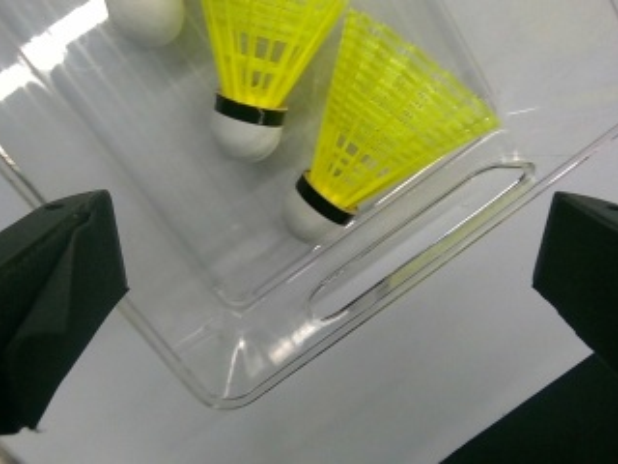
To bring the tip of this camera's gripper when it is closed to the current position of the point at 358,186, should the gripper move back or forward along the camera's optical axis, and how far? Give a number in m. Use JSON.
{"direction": "forward", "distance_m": 0.044}

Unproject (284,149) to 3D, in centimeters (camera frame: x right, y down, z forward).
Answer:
(-1.0, -3.5, 18.1)

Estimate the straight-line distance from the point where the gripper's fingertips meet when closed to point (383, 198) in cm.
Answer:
8.9

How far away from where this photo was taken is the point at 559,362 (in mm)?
222

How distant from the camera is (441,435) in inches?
8.65

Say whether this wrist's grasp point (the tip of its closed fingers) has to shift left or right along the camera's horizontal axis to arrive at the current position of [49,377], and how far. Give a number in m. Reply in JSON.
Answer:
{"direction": "left", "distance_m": 0.046}

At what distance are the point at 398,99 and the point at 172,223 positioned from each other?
10.6cm

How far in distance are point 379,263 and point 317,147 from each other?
7.0 cm

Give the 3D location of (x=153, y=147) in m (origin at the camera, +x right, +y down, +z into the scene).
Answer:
(-0.064, -0.035, 0.174)

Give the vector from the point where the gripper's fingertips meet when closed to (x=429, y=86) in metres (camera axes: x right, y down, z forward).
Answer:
(0.032, -0.040, 0.020)

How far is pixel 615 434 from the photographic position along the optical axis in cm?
23.6

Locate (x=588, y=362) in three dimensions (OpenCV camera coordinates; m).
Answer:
(0.151, 0.071, 0.225)

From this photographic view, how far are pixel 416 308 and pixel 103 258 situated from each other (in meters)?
0.16

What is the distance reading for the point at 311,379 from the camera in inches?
8.01

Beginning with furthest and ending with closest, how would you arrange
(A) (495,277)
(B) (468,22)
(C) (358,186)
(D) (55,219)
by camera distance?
(A) (495,277), (B) (468,22), (C) (358,186), (D) (55,219)

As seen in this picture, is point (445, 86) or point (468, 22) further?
point (468, 22)

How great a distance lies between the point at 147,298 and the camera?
18.5 cm

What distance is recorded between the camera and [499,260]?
20.6cm

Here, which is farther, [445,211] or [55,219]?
[445,211]

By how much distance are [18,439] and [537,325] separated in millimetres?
256

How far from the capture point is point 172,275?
18.4 cm

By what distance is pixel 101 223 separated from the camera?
0.268 ft

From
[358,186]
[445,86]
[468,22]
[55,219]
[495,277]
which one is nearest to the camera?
[55,219]

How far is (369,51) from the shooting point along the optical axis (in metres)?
0.13

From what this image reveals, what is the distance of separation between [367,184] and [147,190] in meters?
0.09

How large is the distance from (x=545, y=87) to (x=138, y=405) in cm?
23.9

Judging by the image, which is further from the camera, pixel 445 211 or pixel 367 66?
pixel 445 211
